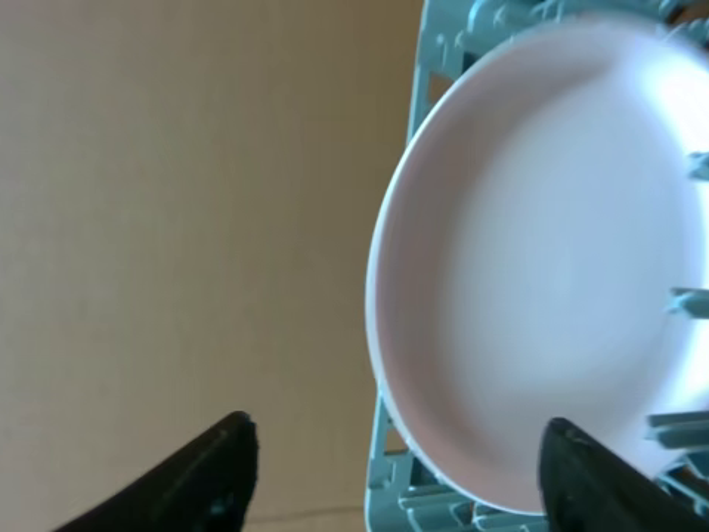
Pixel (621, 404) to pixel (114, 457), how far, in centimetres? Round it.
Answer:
45 cm
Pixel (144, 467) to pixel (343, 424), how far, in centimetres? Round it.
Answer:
20 cm
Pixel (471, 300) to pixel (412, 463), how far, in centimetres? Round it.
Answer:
28 cm
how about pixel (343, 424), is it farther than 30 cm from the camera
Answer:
yep
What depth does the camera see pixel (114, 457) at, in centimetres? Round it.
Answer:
47 cm
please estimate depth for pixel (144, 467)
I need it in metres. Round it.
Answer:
0.48 m
